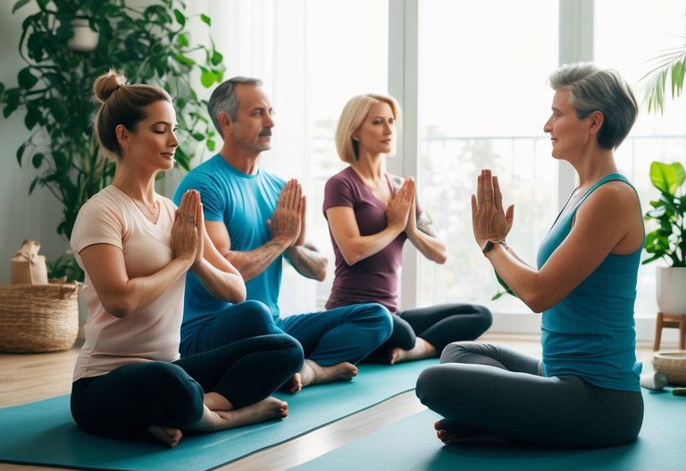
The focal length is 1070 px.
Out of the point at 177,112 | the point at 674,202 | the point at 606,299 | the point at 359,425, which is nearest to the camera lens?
the point at 606,299

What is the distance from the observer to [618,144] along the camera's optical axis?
8.93 feet

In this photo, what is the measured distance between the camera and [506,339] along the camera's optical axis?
5550 mm

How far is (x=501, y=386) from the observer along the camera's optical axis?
260 cm

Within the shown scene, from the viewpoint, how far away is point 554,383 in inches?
102

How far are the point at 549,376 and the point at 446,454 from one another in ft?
1.08

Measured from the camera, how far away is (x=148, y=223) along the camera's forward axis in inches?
114

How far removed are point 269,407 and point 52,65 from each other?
3.12 metres

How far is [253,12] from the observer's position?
581cm

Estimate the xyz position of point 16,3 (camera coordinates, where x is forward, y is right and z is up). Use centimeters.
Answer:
(557, -169, 120)

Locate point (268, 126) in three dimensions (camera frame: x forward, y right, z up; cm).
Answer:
(388, -27, 40)

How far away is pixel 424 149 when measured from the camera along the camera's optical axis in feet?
19.2

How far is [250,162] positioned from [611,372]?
70.1 inches

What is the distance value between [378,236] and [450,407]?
68.5 inches

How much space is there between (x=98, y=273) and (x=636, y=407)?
1.41 meters

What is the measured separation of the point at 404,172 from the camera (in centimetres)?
583

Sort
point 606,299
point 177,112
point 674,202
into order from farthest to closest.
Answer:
point 177,112 > point 674,202 > point 606,299

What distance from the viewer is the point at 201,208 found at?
2.88m

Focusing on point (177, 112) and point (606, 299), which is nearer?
point (606, 299)

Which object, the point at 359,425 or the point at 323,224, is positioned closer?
the point at 359,425

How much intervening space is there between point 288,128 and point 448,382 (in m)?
3.30

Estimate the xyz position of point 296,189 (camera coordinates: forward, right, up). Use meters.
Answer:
(3.84, -0.17, 0.16)

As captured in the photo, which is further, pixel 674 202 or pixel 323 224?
pixel 323 224
